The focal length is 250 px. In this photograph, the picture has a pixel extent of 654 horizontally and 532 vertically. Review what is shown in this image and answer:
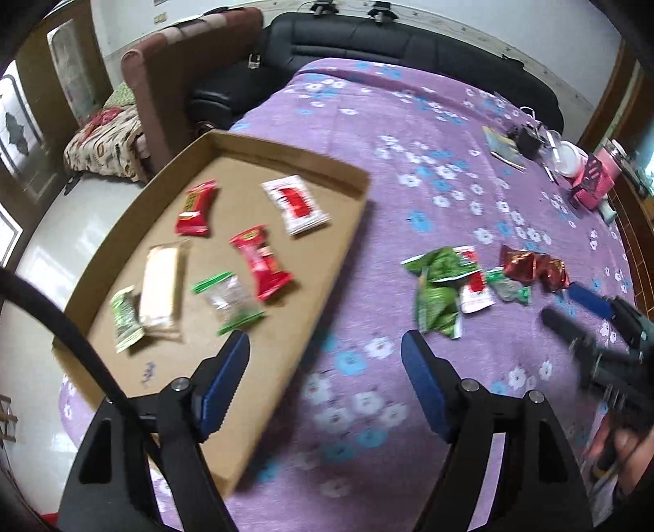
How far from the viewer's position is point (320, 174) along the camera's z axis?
0.814 feet

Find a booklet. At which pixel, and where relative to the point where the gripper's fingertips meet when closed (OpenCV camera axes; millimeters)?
(502, 145), offset (341, -272, 217)

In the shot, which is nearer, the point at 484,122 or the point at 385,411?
the point at 385,411

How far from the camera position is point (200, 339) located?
0.569 feet

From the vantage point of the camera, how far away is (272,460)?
13.9cm

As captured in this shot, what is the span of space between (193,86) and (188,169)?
3.832ft

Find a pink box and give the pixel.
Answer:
(593, 176)

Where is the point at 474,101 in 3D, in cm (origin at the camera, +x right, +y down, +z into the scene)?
(33.6, -37.6, 39.5)

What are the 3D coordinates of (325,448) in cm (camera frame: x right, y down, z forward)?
(0.1, 12.8, 14.7)

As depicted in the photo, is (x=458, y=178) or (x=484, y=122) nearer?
(x=458, y=178)

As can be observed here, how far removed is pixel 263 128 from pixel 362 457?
39.2 cm

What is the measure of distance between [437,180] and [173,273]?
0.309m

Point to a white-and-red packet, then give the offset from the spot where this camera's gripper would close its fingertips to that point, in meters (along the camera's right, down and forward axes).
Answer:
[473,287], offset (0.135, -0.019, 0.068)

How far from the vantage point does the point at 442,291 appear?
0.176 metres

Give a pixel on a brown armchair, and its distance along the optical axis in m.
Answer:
(164, 82), 0.715 m

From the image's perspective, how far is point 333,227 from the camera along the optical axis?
0.772 feet

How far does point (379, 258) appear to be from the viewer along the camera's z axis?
22.6 centimetres

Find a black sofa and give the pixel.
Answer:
[388, 41]

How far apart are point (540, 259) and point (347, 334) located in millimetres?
224

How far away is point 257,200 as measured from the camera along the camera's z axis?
0.241m

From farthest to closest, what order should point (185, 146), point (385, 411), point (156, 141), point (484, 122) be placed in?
point (185, 146)
point (156, 141)
point (484, 122)
point (385, 411)

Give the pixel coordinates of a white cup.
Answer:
[570,156]

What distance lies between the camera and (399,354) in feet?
0.609
